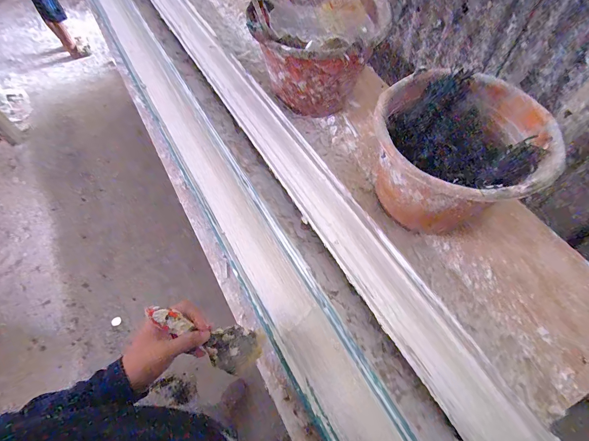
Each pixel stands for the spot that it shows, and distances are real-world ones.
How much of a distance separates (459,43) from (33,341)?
1.991 meters

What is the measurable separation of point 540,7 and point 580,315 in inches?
32.35

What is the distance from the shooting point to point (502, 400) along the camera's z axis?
1.319ft

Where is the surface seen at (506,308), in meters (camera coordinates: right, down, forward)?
(0.363, 0.151, 0.536)

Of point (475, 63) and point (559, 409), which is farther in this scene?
point (475, 63)

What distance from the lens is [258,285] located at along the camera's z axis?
52.1 centimetres

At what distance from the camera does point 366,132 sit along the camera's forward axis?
29.15 inches

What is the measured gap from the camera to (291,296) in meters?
0.499

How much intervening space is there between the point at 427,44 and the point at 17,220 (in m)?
2.042

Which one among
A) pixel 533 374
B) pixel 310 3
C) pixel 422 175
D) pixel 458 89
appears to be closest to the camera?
pixel 422 175

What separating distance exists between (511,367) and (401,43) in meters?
1.231

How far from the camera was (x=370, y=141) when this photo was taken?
0.729m

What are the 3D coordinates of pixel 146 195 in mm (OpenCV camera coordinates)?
(-787, -135, 1666)

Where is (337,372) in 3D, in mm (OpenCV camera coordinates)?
(61, 216, 444)

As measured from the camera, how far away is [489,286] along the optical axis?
555mm

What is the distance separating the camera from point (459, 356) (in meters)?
0.438

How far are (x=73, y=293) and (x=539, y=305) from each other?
163.0cm

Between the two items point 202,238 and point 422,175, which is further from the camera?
point 202,238

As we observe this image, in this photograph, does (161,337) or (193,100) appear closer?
(161,337)

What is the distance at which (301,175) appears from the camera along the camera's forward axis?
0.614m

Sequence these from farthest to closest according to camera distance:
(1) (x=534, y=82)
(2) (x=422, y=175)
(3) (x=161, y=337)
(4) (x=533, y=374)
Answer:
(1) (x=534, y=82), (4) (x=533, y=374), (2) (x=422, y=175), (3) (x=161, y=337)

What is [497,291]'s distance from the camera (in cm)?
55.1

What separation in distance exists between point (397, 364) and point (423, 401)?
0.058 m
